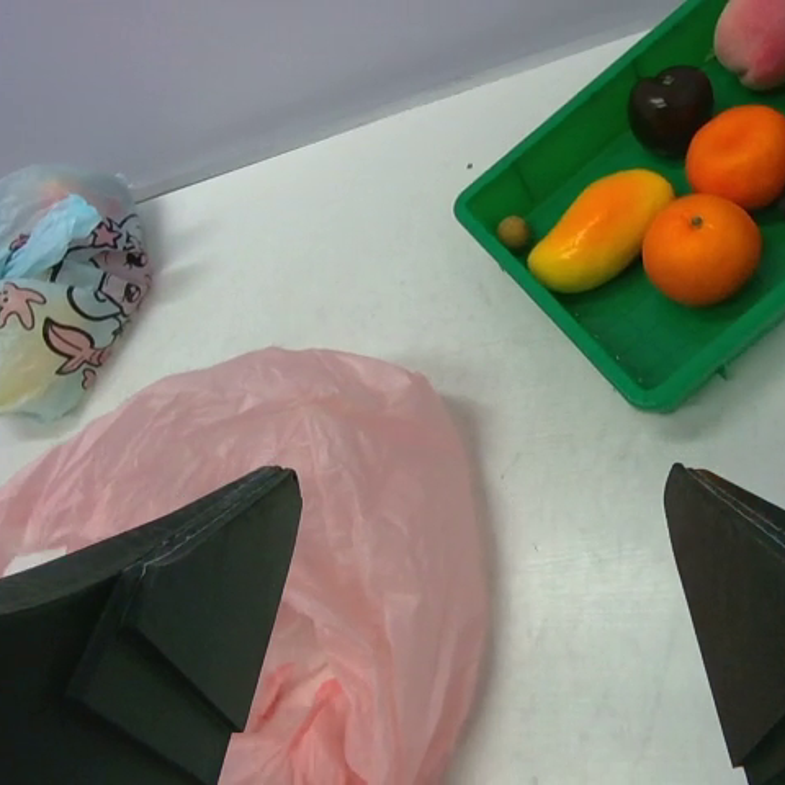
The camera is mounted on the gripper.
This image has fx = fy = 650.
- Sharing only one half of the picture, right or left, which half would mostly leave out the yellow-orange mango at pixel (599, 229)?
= left
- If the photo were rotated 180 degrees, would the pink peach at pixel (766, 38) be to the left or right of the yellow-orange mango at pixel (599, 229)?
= left
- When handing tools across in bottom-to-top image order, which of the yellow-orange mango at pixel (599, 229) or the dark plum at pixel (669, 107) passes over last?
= the dark plum
